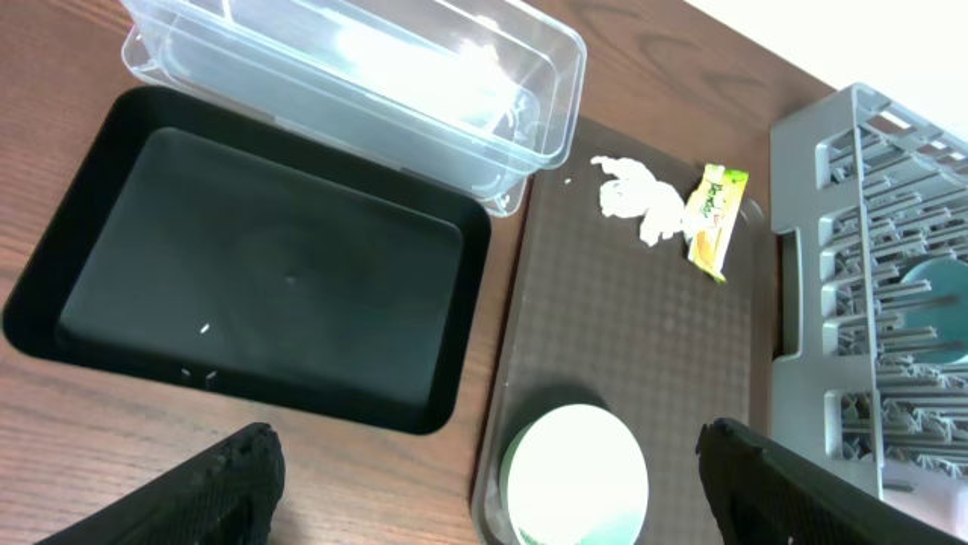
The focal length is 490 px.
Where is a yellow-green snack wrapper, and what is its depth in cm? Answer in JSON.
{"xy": [717, 197], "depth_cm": 52.0}
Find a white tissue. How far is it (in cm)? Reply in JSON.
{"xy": [637, 196], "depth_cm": 49.6}
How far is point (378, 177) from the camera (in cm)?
38.8
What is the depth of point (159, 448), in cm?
31.3
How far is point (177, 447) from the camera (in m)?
0.317
